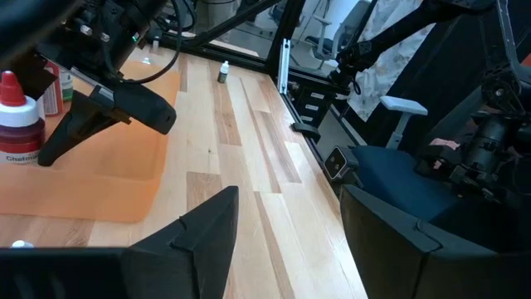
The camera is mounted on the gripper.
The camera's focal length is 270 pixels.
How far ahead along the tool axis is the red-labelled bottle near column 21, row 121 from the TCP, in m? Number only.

0.116

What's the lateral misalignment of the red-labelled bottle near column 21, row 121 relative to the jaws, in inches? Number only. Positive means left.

8.4

